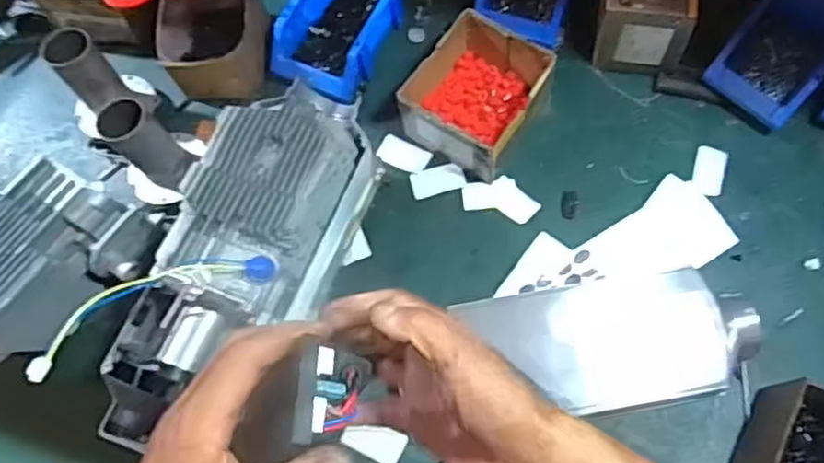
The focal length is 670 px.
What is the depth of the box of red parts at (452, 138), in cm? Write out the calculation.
Edge pixels: (497, 27), (430, 151)
True size ≈ 17.3 cm
Apparent size = √((497 - 430)² + (151 - 27)²) = 141 px
Depth = focal length · true size / apparent size = 670 · 17.3 / 141 = 82.2 cm
